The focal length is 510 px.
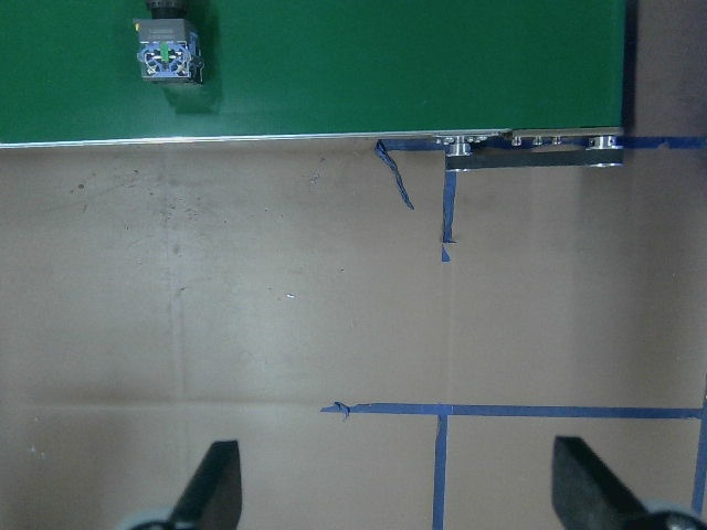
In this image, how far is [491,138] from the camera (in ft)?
1.264

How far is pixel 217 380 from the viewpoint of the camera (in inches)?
18.81

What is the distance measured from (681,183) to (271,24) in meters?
0.357

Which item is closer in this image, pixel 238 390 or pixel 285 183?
pixel 285 183

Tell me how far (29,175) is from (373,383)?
14.26 inches

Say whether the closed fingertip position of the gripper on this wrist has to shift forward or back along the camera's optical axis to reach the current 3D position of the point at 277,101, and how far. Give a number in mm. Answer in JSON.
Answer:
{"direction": "forward", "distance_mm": 210}

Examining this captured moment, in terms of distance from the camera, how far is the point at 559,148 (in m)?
0.372

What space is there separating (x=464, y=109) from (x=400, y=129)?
4.7cm

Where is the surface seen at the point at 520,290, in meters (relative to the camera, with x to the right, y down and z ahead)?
(0.147, 0.021, 0.453)

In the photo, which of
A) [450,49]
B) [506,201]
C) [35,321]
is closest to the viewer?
[450,49]

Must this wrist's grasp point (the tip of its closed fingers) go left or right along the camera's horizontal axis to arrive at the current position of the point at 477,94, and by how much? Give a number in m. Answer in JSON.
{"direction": "right", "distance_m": 0.075}

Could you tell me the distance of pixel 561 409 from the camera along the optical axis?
46.7 centimetres

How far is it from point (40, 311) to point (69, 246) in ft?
0.228

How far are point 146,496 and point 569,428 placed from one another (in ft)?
1.342

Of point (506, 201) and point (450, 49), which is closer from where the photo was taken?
point (450, 49)

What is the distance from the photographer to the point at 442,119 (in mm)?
366

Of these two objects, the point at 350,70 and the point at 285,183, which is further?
the point at 285,183

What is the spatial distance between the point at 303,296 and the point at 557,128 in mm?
248

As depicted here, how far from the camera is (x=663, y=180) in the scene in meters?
0.432

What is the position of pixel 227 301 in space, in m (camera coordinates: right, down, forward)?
(-0.116, 0.032, 0.466)

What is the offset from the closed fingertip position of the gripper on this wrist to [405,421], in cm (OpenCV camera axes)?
(3.5, 8.6, 31.6)

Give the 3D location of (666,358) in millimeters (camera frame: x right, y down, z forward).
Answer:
(278, 82, 456)

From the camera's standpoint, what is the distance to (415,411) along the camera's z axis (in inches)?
18.68

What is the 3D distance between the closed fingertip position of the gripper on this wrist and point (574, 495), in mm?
53

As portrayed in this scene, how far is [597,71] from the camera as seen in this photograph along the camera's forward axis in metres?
0.357

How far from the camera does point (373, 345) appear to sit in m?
0.466

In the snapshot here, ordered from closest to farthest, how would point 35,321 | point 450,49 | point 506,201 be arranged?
point 450,49
point 506,201
point 35,321
